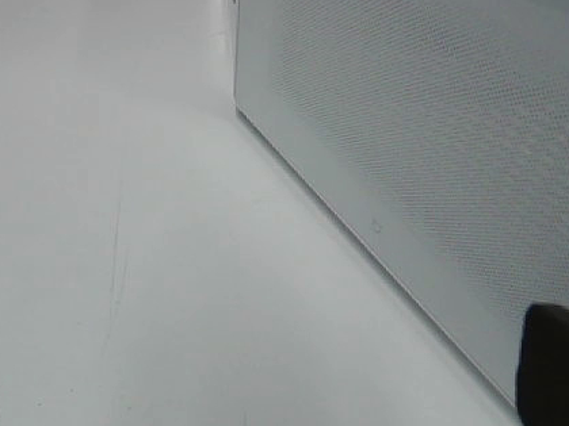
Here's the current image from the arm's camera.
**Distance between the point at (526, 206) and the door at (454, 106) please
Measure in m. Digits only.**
0.052

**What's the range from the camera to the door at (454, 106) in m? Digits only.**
0.293

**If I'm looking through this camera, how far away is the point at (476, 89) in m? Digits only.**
0.278

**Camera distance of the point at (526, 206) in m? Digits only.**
0.281

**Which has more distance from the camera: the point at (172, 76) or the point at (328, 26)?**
point at (172, 76)

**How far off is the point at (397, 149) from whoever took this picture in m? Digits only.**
0.341

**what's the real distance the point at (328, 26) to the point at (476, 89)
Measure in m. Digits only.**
0.103

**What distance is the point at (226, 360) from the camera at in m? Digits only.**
0.361

